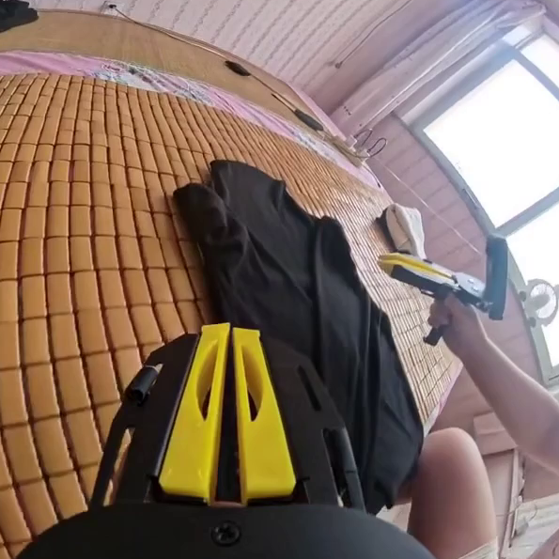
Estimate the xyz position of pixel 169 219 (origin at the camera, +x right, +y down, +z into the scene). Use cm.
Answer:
(-13.9, -8.2, 32.1)

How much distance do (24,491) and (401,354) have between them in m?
0.661

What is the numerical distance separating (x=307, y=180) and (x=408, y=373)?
54.1 centimetres

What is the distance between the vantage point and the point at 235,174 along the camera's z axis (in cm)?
44.9

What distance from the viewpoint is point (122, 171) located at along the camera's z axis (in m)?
0.310

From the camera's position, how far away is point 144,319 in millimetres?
228

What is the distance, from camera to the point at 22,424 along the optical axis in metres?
0.111

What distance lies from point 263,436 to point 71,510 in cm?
18.6

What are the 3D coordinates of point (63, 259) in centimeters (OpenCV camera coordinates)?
(-20.5, -2.8, 20.1)

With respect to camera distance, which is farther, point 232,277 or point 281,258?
point 281,258

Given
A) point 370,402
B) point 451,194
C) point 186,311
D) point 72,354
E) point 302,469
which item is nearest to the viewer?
point 302,469

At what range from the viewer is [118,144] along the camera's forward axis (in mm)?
333

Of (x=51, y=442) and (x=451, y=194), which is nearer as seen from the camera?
(x=51, y=442)

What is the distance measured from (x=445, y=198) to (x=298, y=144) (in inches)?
56.92

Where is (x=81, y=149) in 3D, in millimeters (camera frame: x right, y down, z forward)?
(-261, -194, 281)

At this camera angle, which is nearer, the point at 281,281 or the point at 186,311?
the point at 186,311

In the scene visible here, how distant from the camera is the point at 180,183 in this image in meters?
0.374

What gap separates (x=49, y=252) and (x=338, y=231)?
49.7 centimetres

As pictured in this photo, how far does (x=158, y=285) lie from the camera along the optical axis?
26.0cm

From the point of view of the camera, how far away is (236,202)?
421mm

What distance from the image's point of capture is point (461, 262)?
1.656 meters

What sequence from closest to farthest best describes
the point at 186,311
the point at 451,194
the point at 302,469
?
the point at 302,469
the point at 186,311
the point at 451,194

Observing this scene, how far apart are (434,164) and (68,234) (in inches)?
89.30
